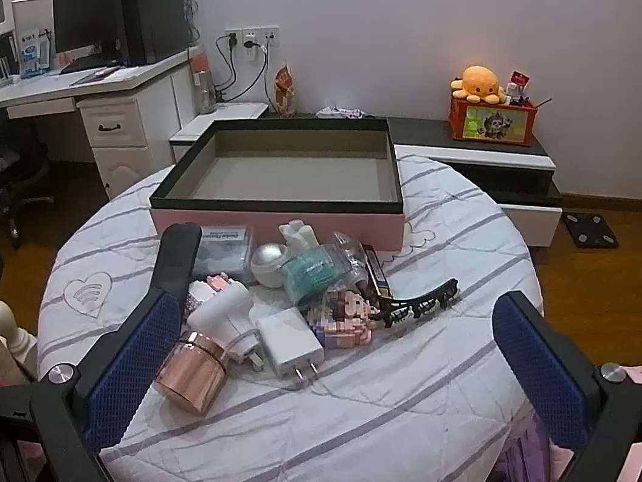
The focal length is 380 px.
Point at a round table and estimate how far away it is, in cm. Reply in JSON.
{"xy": [340, 416], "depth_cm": 23.5}
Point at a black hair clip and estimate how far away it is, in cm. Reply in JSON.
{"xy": [419, 302], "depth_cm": 31.1}
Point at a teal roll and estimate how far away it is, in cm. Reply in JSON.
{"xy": [314, 269], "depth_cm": 30.9}
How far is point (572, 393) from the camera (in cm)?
6.0
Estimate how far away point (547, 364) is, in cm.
7.3
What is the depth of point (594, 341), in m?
0.986
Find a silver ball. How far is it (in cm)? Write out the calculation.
Location: (269, 258)
Edge pixels: (263, 286), (271, 243)
Size in pixels = sqrt((271 - 263)**2 + (286 - 243)**2) = 44 px
Actual size ~ 4.2 cm
Distance from the camera = focal length * actual size / size in pixels = 380 * 4.2 / 44 = 36.3 cm
